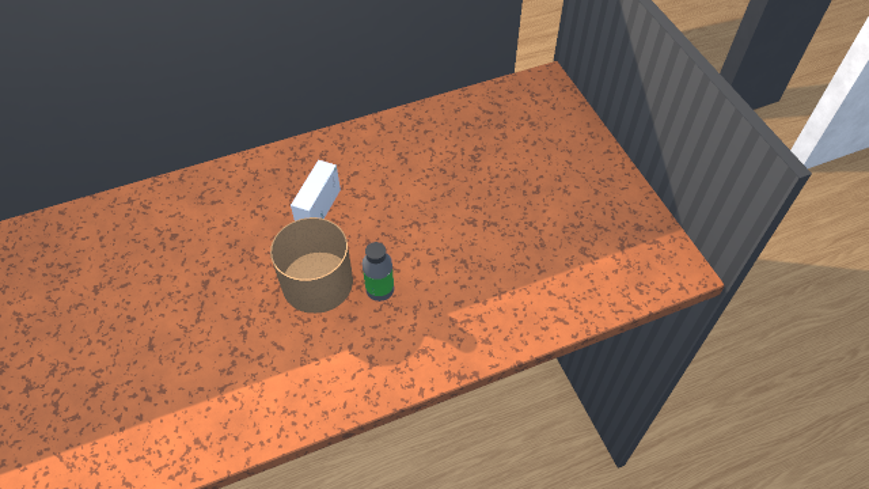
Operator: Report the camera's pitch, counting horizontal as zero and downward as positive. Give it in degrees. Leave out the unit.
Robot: 55
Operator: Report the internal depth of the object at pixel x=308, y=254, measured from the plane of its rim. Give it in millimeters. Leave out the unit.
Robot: 89
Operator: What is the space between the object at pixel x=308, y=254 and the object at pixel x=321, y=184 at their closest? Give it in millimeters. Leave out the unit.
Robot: 36
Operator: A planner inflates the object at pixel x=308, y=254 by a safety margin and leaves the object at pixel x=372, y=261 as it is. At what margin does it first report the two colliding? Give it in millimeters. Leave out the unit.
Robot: 21
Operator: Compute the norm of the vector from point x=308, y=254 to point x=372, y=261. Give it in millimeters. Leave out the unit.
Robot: 165
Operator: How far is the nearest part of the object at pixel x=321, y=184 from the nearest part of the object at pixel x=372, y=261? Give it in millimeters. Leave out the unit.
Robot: 130
